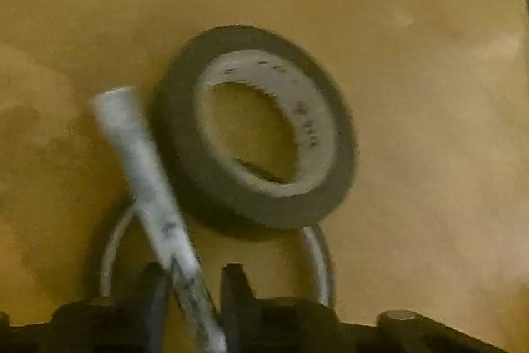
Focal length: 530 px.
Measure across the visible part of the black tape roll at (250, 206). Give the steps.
Actual span ≈ 7.0 cm
Edges: (222, 27), (284, 231)
Apparent span = √((284 − 222)² + (231 − 27)²) = 213 px
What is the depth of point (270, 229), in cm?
15.9
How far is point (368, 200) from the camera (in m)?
0.213
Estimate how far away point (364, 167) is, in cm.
21.4
